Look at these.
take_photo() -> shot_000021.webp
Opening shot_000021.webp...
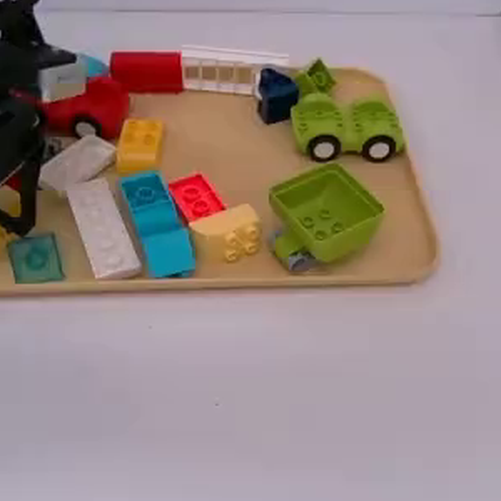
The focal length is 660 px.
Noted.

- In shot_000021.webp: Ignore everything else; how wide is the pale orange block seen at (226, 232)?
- 1.9 inches
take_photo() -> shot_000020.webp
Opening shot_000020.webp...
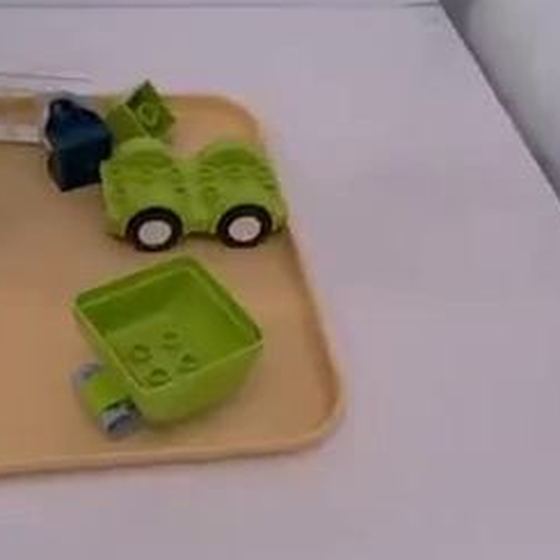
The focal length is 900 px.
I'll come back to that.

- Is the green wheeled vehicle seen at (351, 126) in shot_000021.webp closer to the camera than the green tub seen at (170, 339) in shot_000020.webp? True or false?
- false
